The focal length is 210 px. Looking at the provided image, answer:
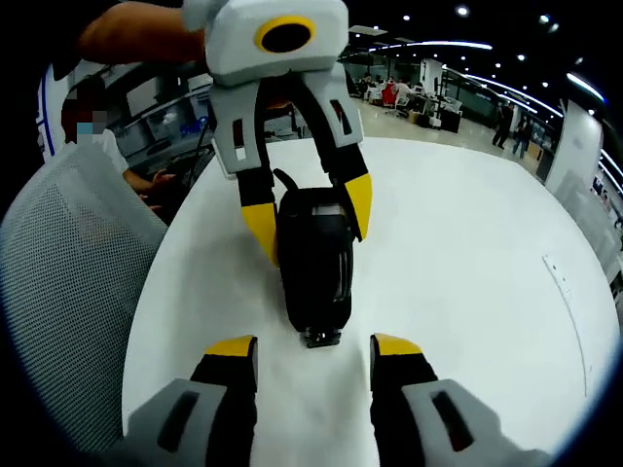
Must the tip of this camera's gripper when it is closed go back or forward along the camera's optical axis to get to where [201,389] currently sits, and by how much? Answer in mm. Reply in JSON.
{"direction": "back", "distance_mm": 74}

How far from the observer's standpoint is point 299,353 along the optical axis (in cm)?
13.7

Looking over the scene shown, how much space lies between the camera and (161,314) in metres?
0.152

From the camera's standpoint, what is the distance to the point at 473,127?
378.5 cm

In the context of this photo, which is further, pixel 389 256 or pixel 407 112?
pixel 407 112

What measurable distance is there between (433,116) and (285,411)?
15.600 ft

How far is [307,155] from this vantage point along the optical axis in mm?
386

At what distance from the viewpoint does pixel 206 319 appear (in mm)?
154

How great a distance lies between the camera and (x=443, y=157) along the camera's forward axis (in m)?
0.412

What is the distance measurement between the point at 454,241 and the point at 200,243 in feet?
1.016

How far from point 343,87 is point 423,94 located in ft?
16.081

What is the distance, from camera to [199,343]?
0.450ft

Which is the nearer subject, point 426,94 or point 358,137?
point 358,137

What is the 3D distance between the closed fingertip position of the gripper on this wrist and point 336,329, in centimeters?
1.6

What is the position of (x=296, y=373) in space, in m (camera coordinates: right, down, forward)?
(-0.014, 0.096, 0.126)

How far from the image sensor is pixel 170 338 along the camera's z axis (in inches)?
5.39

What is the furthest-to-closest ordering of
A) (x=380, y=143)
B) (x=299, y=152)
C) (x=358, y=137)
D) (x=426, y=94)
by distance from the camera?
(x=426, y=94) > (x=380, y=143) > (x=299, y=152) > (x=358, y=137)

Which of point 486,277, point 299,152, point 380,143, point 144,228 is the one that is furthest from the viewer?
point 380,143

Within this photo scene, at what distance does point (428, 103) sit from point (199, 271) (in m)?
4.738

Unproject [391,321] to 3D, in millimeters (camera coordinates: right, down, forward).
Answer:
(63, 67, 153)

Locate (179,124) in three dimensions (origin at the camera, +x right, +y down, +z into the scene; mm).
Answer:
(-770, -664, 840)

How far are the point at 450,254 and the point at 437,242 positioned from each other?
2.1cm

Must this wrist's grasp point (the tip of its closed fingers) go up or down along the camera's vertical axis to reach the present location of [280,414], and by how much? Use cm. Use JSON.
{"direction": "down", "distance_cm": 5.8}

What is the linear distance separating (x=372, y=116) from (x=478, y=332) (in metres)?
4.438

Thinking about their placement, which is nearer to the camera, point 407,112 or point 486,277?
point 486,277

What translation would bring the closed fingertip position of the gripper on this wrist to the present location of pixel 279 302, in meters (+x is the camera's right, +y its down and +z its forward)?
(-0.034, -0.009, 0.044)

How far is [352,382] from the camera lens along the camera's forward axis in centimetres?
12.0
